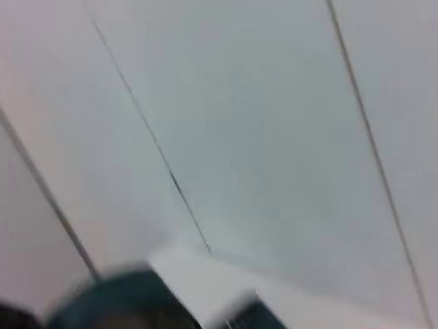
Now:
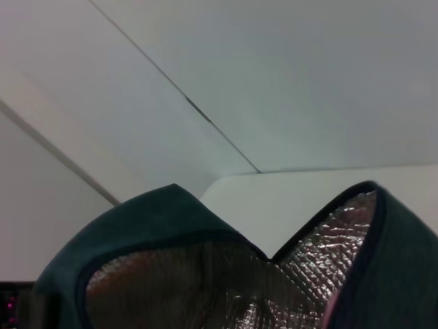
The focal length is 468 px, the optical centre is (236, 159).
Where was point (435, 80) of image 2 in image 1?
[339, 213]
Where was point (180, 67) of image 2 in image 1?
[161, 132]
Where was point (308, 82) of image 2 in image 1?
[255, 181]
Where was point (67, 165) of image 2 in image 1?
[18, 159]
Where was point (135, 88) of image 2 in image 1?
[117, 129]
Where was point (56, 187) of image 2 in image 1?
[0, 176]
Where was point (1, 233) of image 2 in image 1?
out of view
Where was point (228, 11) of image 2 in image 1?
[214, 113]
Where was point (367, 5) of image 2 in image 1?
[308, 151]
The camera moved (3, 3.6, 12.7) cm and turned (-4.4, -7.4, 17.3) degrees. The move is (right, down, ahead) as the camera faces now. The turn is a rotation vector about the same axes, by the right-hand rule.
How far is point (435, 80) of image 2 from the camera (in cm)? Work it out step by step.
Same point in image 1: (339, 213)
Lens distortion: small
Corrected for the turn = (339, 213) rotated by (4.4, 7.4, -17.3) degrees = (410, 135)
Parallax in y = 135 - 80 = 55 px
Pixels from centre = 135 - 159 = -24 px
Depth = (focal length · move down - pixels from centre · move ahead) / parallax = (468 · 3.6 - (-24) · 12.7) / 55 = (1684.8 - (-304.8)) / 55 = 1989.6 / 55 = 36.2 cm
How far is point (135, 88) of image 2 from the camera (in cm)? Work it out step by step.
Same point in image 1: (117, 129)
Lens distortion: small
Corrected for the turn = (117, 129) rotated by (4.4, 7.4, -17.3) degrees = (170, 122)
Parallax in x = 170 - 135 = 35 px
Pixels from centre = 170 - 236 = -66 px
Depth = (focal length · move right - pixels from centre · move ahead) / parallax = (468 · 3 - (-66) · 12.7) / 35 = (1404 - (-838.2)) / 35 = 2242.2 / 35 = 64.1 cm
